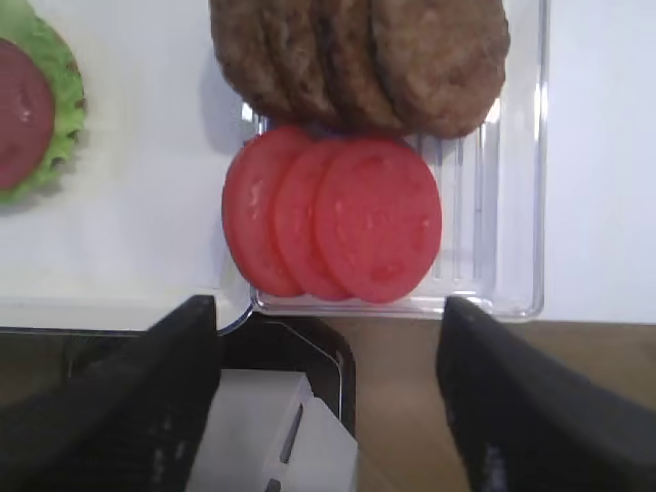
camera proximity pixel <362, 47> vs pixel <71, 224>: pixel <362, 47>
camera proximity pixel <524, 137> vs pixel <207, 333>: pixel <207, 333>
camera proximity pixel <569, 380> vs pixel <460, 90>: pixel <569, 380>
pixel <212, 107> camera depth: 27.8 cm
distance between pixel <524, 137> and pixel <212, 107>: 17.3 cm
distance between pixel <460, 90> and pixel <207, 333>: 18.0 cm
